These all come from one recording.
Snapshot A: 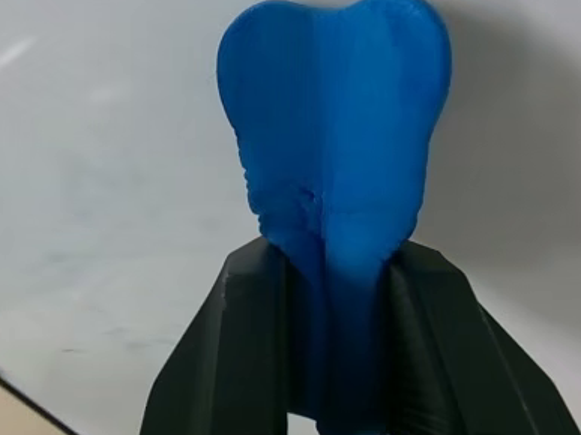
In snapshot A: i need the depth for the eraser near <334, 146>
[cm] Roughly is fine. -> Approx. 8 cm
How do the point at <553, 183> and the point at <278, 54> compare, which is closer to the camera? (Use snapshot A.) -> The point at <278, 54>
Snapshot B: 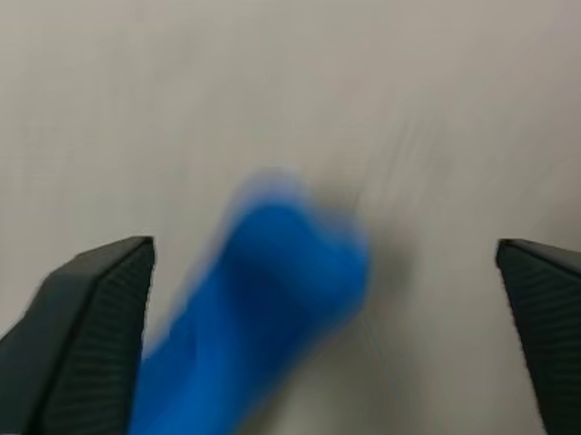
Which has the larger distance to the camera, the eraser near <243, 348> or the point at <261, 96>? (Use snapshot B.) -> The point at <261, 96>
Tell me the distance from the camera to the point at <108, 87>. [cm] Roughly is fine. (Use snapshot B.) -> Approx. 16 cm
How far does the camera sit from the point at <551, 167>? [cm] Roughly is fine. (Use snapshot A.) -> Approx. 11 cm
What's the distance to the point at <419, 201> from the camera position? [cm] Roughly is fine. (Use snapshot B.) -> Approx. 14 cm
